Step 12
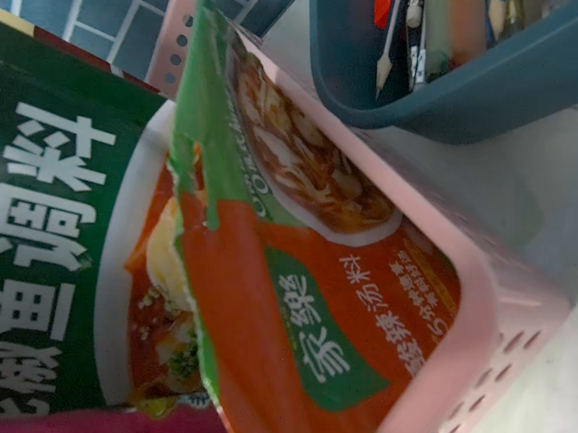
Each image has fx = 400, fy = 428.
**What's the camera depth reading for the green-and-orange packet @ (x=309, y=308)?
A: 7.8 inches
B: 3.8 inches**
B

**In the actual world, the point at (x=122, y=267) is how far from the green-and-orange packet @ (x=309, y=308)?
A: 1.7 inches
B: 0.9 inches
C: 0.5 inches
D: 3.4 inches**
D

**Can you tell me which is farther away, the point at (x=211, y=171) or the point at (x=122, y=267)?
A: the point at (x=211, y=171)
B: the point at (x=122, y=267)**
B

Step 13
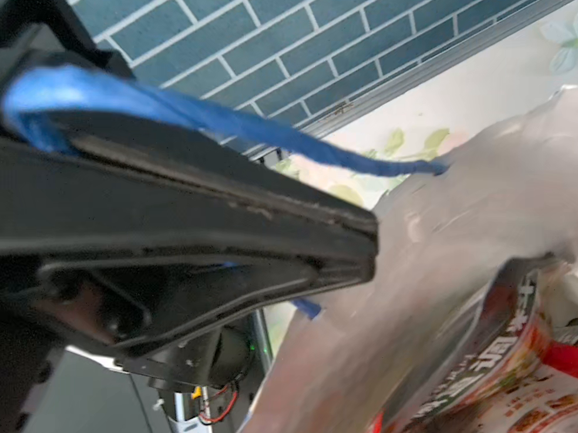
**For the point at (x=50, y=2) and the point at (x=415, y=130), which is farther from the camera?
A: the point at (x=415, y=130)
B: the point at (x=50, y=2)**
A

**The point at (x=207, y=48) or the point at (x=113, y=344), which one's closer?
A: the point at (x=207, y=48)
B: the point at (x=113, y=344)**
B

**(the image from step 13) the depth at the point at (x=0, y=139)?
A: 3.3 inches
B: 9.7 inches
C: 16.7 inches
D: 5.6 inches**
A

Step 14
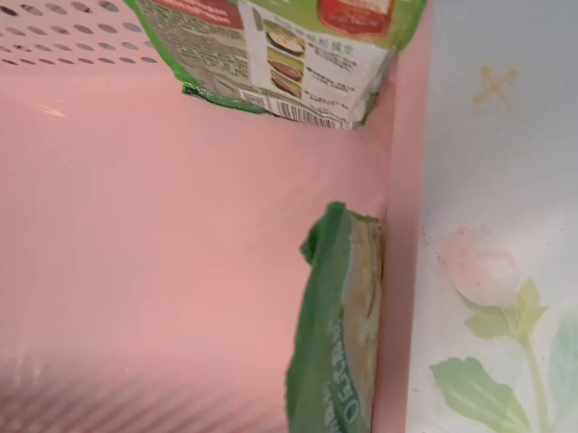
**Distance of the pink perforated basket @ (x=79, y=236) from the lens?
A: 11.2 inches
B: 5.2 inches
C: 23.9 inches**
A

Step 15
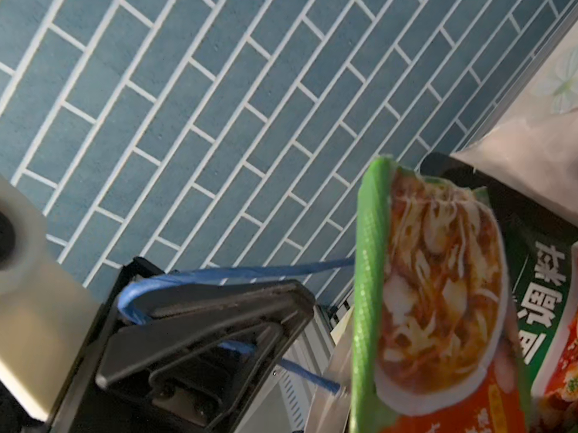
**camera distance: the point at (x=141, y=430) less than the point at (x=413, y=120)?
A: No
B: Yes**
B

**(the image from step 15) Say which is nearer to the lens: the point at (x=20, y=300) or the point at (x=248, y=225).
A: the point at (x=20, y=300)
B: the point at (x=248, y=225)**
A

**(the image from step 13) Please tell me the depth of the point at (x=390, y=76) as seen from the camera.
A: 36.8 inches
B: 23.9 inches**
B

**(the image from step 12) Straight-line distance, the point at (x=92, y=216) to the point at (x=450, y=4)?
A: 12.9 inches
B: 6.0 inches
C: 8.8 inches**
B

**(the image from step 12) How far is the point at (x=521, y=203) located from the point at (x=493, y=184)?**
0.6 inches

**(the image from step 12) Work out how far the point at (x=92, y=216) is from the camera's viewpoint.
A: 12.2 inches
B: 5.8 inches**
B

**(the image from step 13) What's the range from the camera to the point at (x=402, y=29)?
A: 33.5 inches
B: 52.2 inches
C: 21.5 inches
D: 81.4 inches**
C

